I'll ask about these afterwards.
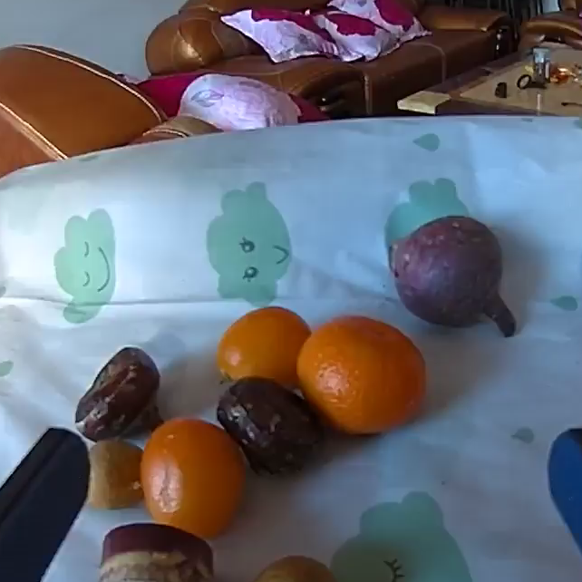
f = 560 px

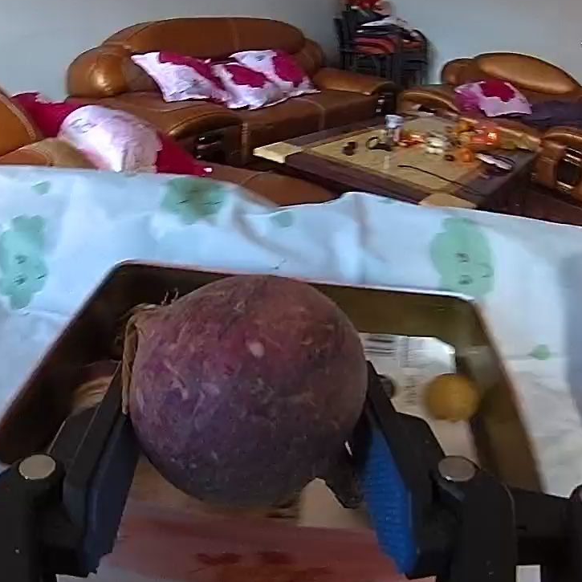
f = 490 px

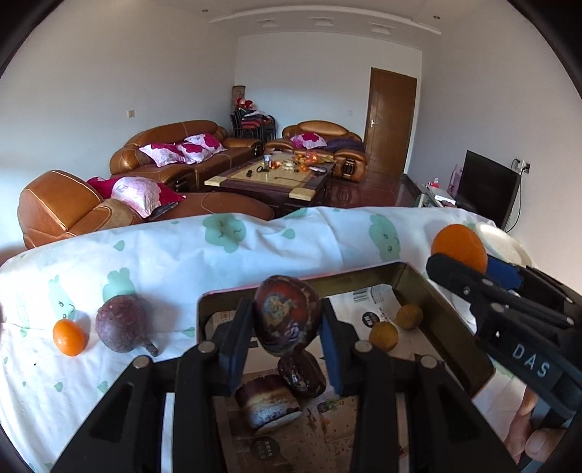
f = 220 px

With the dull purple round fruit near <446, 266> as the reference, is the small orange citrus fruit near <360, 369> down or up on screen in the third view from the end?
down
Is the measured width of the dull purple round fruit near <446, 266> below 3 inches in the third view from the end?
yes
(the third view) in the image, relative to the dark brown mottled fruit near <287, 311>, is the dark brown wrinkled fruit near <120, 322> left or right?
left
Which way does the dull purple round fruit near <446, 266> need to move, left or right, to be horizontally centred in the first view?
left
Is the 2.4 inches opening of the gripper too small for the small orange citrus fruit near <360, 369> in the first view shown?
no
